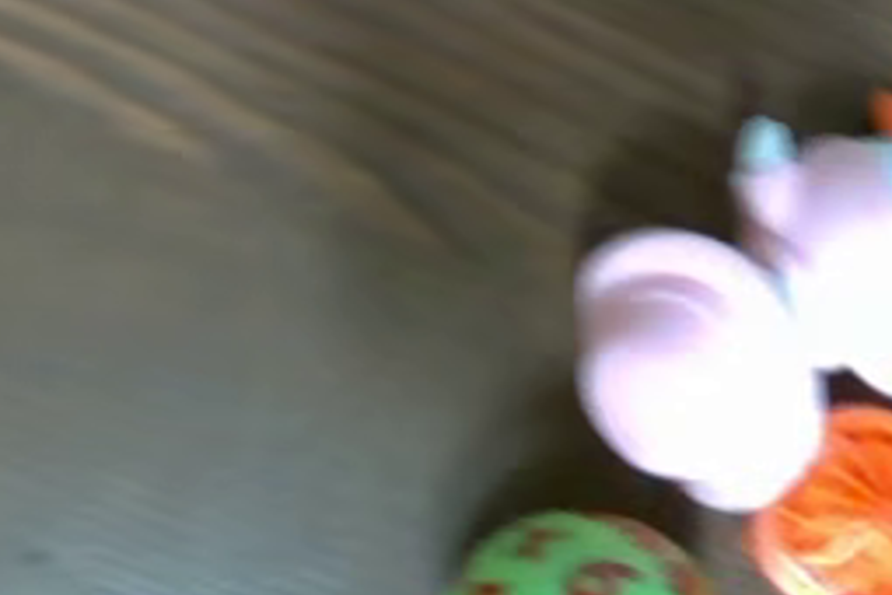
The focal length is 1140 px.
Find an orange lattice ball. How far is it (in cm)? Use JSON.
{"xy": [862, 537], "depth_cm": 26.9}
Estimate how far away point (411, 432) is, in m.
0.28
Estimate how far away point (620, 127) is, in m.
0.30
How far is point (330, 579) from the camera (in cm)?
27.8
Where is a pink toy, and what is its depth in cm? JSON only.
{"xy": [701, 383], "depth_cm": 24.4}
